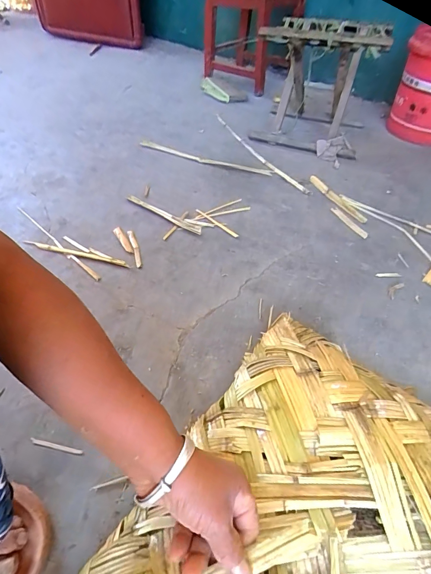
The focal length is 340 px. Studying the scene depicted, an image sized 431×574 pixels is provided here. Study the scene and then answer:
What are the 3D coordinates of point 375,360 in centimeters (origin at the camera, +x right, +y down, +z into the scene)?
(23.4, 10.7, 49.9)

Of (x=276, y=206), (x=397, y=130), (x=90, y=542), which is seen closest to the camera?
(x=90, y=542)

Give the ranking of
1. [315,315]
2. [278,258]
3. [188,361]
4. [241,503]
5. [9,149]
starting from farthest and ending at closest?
1. [9,149]
2. [278,258]
3. [315,315]
4. [188,361]
5. [241,503]

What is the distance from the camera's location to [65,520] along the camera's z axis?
351 millimetres

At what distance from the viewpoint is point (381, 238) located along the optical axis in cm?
72.5

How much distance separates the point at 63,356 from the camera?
26.4 centimetres

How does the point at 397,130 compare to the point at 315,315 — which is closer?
the point at 315,315

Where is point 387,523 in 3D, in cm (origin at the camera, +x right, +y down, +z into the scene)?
(17.1, 23.5, 34.1)

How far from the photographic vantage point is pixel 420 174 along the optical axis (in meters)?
0.936

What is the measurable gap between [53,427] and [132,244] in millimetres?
371

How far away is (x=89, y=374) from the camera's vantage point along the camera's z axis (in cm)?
26.7

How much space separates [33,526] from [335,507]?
30.0cm

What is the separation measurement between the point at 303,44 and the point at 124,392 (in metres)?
0.960

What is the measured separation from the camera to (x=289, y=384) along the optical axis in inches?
16.68

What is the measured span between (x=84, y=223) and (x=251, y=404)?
53.8 centimetres

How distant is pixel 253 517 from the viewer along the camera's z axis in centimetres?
29.9

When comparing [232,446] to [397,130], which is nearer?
[232,446]

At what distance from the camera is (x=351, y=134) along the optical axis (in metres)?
1.216

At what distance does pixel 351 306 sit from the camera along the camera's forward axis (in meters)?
0.570

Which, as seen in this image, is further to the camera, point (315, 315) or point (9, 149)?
point (9, 149)

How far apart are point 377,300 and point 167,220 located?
443mm

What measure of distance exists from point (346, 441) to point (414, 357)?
8.16 inches

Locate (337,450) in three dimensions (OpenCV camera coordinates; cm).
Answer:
(13.3, 17.9, 37.5)
